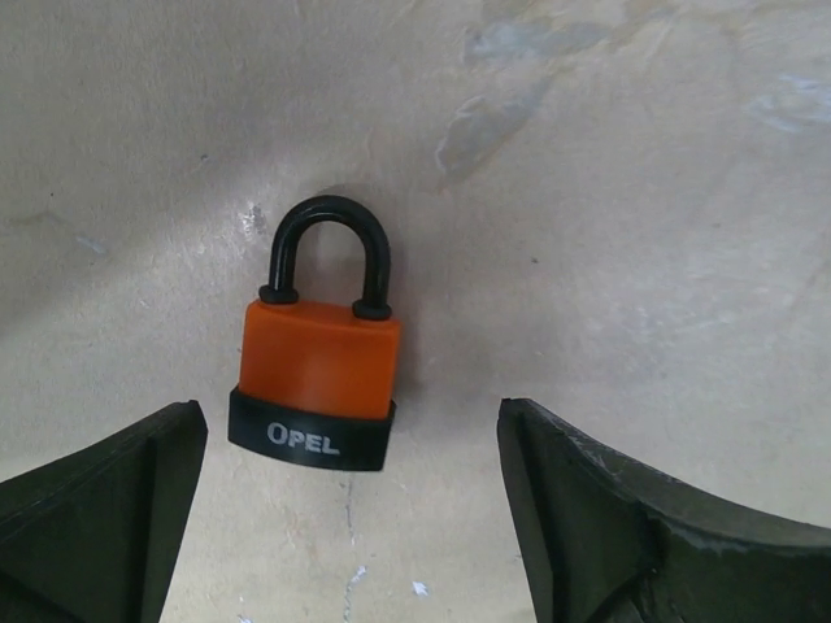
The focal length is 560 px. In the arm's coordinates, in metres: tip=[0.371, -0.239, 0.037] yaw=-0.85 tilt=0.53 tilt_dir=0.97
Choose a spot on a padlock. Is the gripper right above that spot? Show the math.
Padlock: pixel (310, 399)
Going straight down, the gripper lands at: (353, 411)
Offset right in the picture ≈ -0.012 m
Offset up in the picture ≈ 0.004 m
Picture right, in the arm's axes = (cos(yaw), sin(yaw)) = (cos(-0.85), sin(-0.85)) = (0.660, -0.751)
Picture up, in the arm's axes = (-sin(yaw), cos(yaw)) = (0.751, 0.660)
Move = offset right × picture right + offset up × picture up = -0.012 × (0.660, -0.751) + 0.004 × (0.751, 0.660) = (-0.005, 0.012) m
New position = tip + move = (0.371, -0.239) + (-0.005, 0.012) = (0.366, -0.227) m
Length of the move = √((-0.005)² + 0.012²) = 0.013 m
Lined up (within 0.02 m)? 0.013 < 0.02, so yes
